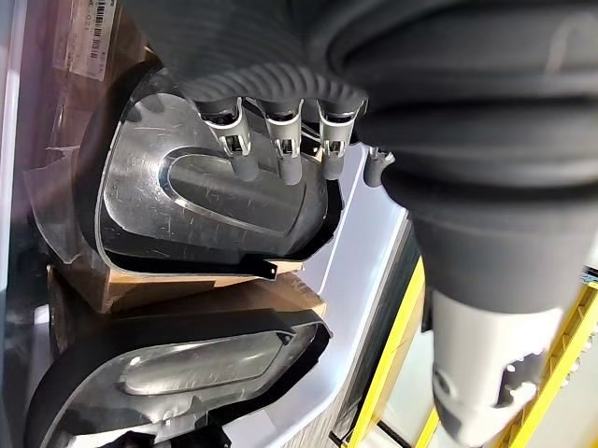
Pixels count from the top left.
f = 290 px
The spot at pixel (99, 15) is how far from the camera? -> 23.5 cm
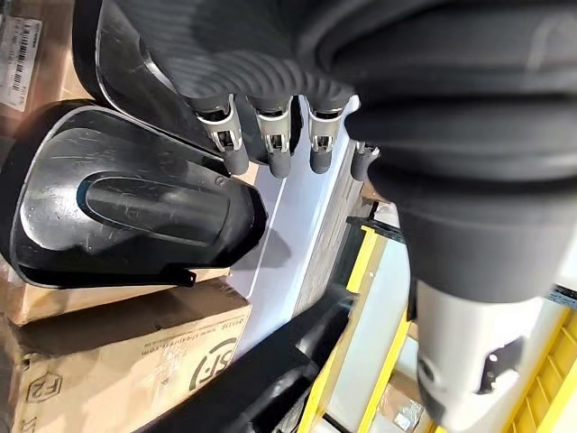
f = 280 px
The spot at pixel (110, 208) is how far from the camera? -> 27.3 cm
